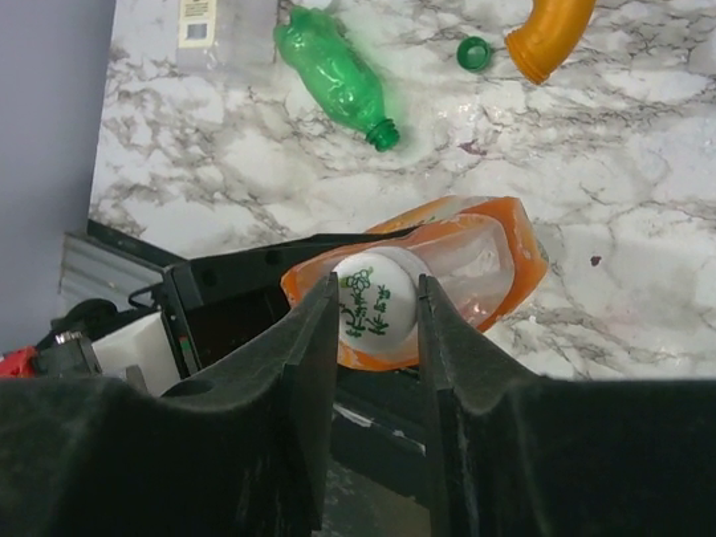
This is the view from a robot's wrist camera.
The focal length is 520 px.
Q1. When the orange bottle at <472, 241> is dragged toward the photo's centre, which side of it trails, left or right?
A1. Right.

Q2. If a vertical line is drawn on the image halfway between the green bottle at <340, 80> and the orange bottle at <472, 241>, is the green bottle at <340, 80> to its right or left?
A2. Left.

